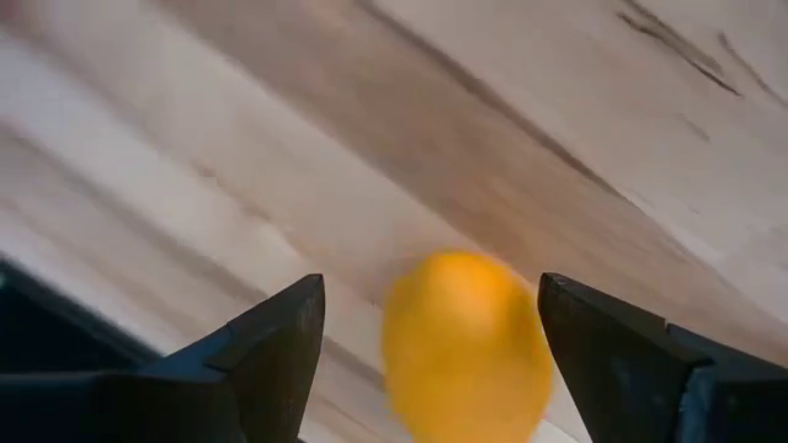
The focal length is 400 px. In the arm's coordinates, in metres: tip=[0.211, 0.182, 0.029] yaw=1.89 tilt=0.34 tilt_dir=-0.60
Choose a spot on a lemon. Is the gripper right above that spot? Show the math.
Lemon: pixel (466, 347)
Spot straight below the gripper: (461, 219)
Error right in the image ≈ 0.009 m
Error up in the image ≈ -0.023 m
Image right, in the arm's axes = (cos(yaw), sin(yaw)) = (cos(1.89), sin(1.89)) = (-0.314, 0.949)
Image up, in the arm's axes = (-sin(yaw), cos(yaw)) = (-0.949, -0.314)
Move = error right · image right + error up · image up = 0.009 · (-0.314, 0.949) + (-0.023) · (-0.949, -0.314) = (0.019, 0.016) m
Goal = tip + move = (0.211, 0.182) + (0.019, 0.016) = (0.230, 0.198) m
Length of the move = √(0.019² + 0.016²) = 0.025 m
Lined up (within 0.02 m)? 0.025 ≥ 0.02, so no
